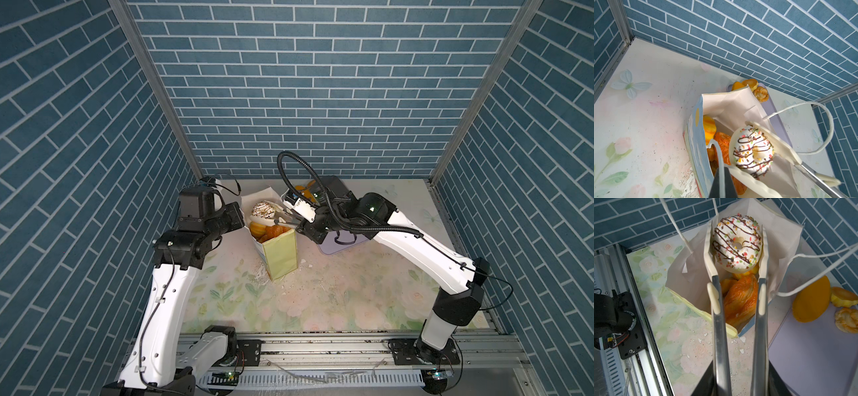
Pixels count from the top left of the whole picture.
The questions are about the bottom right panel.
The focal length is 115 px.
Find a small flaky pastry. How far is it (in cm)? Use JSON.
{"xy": [850, 320], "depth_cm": 38.0}
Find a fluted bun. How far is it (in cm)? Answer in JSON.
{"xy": [844, 297], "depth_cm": 38.8}
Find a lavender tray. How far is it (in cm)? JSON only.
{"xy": [810, 351], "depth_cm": 39.0}
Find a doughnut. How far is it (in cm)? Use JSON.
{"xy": [731, 254], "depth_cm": 13.6}
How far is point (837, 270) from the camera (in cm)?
48.1
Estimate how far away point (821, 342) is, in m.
0.400
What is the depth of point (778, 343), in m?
0.389
